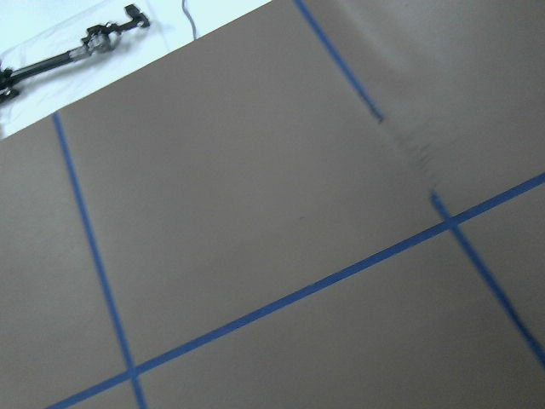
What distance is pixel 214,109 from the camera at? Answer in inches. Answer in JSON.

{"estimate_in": 21.4}

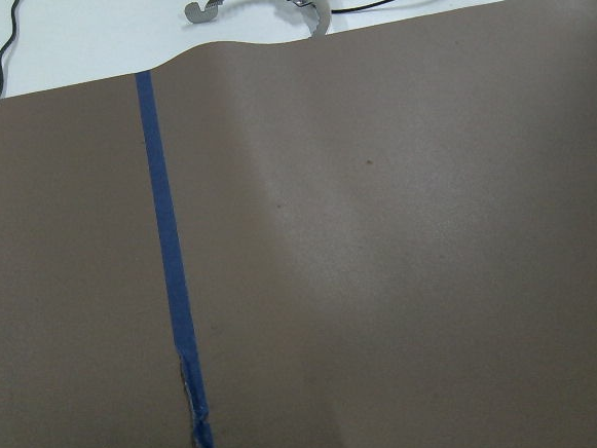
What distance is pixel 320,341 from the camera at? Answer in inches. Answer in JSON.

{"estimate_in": 9.0}

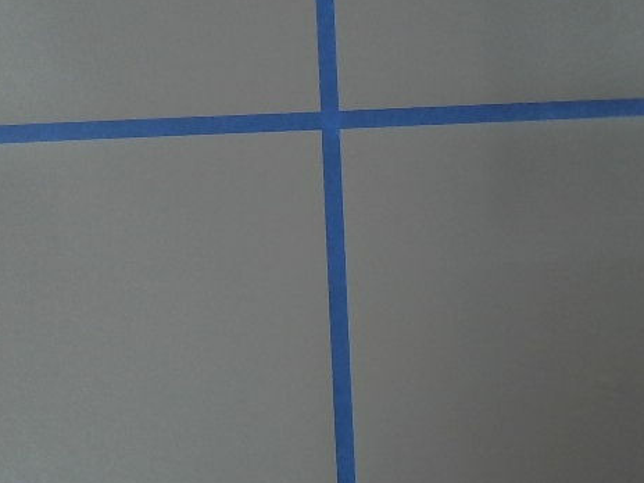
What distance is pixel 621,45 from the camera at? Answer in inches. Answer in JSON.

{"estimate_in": 14.2}

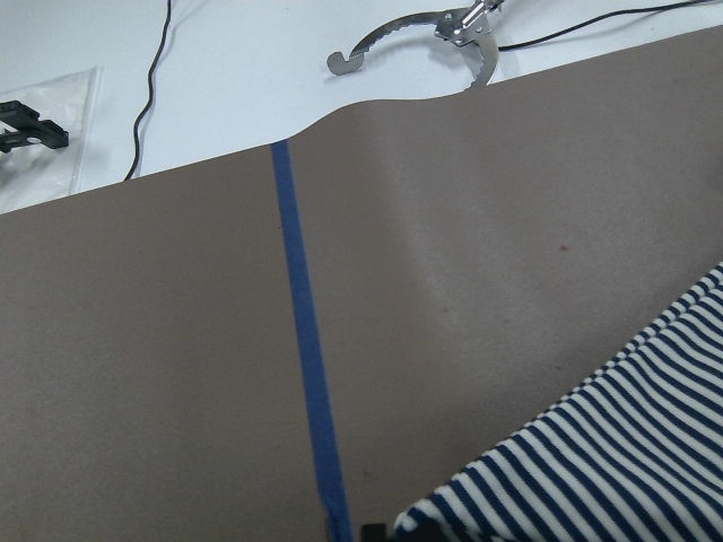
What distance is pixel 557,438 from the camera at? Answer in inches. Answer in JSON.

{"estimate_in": 6.8}

